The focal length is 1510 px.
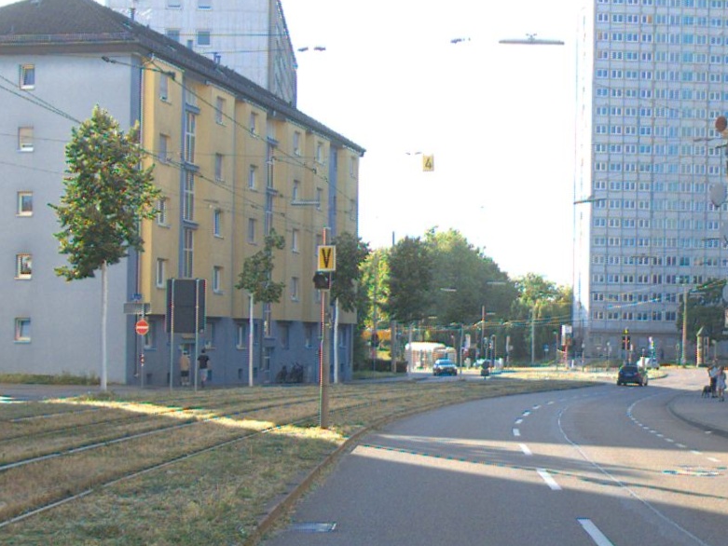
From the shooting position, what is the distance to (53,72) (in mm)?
70697

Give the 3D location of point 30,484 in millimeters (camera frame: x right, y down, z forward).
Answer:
(-3322, 2013, 15265)

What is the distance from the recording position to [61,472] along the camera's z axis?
54.2 feet

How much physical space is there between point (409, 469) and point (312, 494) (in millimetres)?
3361

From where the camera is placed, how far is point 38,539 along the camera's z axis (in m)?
11.1

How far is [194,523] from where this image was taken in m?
11.3

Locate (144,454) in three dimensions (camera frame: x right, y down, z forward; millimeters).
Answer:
(-2741, 2182, 19140)

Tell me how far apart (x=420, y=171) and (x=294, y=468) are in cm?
1906

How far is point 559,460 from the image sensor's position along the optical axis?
2034cm

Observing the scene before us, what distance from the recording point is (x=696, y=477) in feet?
58.4

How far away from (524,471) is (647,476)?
1.57 metres

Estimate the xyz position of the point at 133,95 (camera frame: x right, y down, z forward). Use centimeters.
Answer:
(-1045, -770, 7021)

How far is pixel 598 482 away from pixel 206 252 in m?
61.6

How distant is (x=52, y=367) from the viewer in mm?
70218

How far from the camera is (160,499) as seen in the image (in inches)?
530

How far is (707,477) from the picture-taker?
58.6 ft
